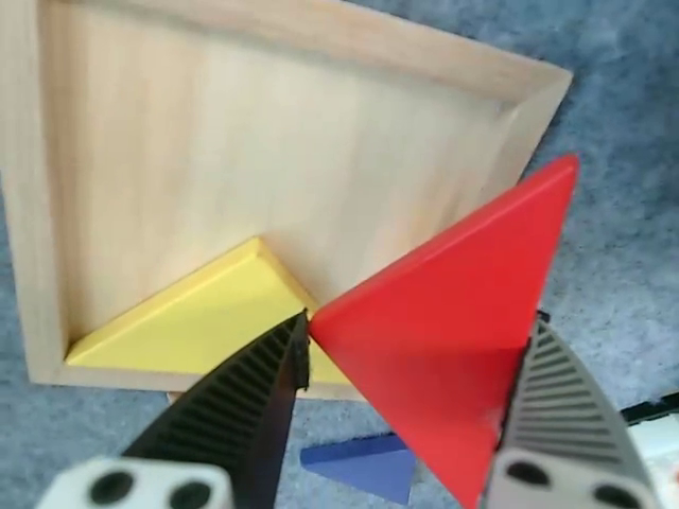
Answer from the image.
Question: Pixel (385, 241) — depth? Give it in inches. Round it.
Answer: 5 in

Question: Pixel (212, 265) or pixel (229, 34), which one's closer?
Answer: pixel (229, 34)

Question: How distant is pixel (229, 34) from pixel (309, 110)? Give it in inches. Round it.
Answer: 1 in

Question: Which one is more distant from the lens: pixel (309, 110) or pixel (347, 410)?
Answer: pixel (347, 410)

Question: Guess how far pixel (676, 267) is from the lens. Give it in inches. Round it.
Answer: 7 in

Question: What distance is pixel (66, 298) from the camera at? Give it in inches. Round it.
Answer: 5 in

